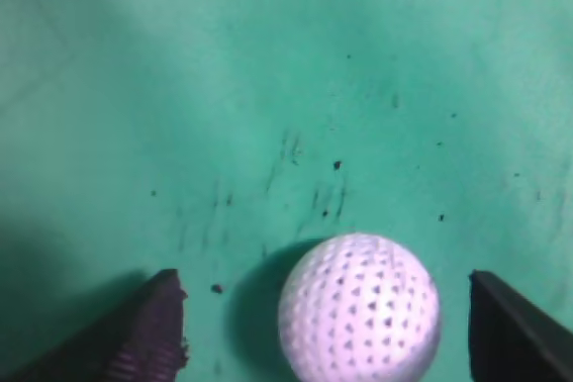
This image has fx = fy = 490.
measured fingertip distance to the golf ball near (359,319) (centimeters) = 1.5
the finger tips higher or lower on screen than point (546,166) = lower
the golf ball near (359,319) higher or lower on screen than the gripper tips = lower
